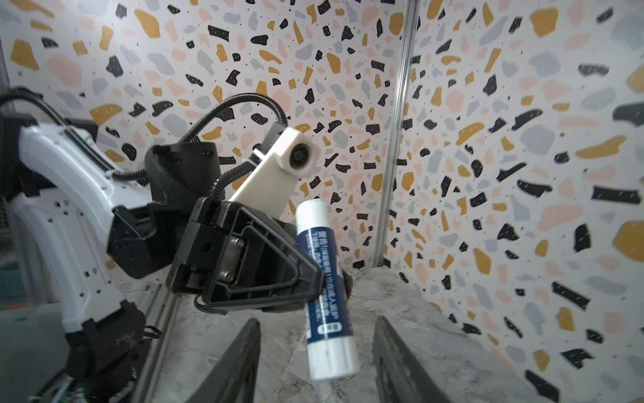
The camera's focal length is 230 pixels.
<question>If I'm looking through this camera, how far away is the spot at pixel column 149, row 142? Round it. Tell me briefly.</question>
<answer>Its depth is about 0.60m.</answer>
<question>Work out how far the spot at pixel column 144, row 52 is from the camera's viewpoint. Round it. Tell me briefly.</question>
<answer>Roughly 0.57m.</answer>
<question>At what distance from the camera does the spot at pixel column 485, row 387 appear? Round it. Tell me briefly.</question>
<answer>Depth: 0.45m.</answer>
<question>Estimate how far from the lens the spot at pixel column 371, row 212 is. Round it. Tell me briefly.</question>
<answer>0.90m, roughly.</answer>
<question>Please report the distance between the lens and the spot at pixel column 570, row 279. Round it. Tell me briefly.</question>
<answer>0.43m or so.</answer>
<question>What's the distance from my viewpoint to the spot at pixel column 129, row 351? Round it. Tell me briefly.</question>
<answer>Looks like 0.39m.</answer>
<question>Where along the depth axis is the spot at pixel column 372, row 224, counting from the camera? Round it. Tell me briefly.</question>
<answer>It's 0.91m away.</answer>
